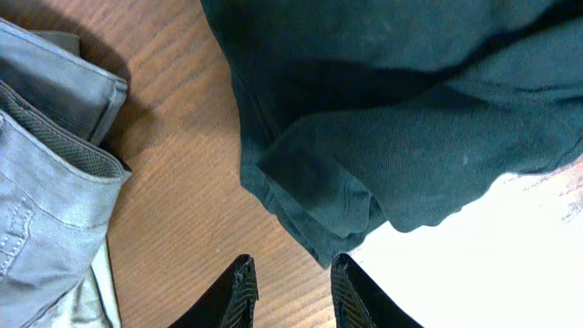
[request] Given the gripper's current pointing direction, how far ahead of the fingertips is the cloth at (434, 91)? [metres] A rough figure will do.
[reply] 0.08 metres
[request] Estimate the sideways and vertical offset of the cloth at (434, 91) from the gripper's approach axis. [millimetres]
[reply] 73 millimetres to the right, 39 millimetres up
